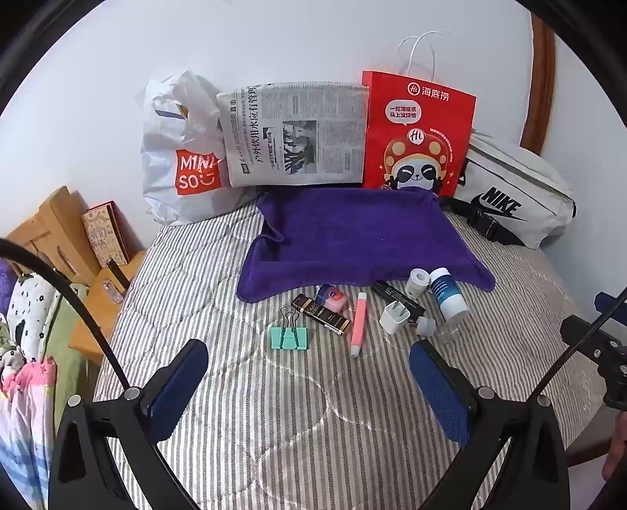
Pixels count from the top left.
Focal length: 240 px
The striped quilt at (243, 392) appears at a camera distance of 0.23 meters.
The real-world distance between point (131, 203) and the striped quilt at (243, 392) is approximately 0.66 meters.
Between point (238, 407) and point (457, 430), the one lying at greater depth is point (238, 407).
